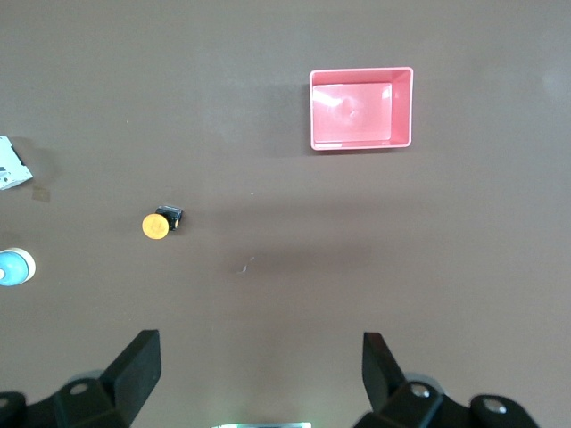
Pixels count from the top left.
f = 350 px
Operator: How far is pixel (432, 293) from where the picture was taken? Use a full sentence.
Robot: Measured from the camera, pixel (432, 293) is 62.2 cm away.
Operator: Quick check: how far is pixel (432, 293) from pixel (70, 76)? Use a full sentence.
Robot: The distance of pixel (432, 293) from pixel (70, 76) is about 71.0 cm.
Operator: Quick one: depth of pixel (226, 191)? Use a full sentence.
Robot: The distance from the camera to pixel (226, 191) comes out to 58.0 cm.
Operator: Judge whether pixel (4, 180) lies more than 100 cm away from the camera. Yes or no?
Robot: No
